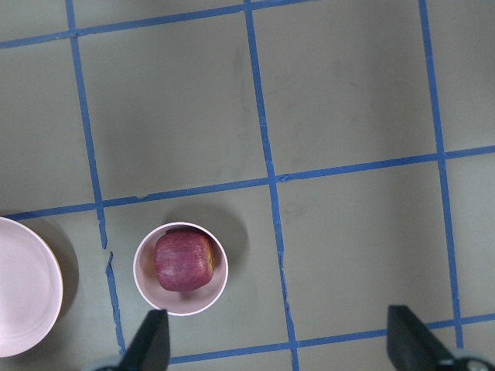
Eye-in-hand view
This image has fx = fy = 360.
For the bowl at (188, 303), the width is 12 cm.
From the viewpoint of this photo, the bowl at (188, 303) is 49 cm away.
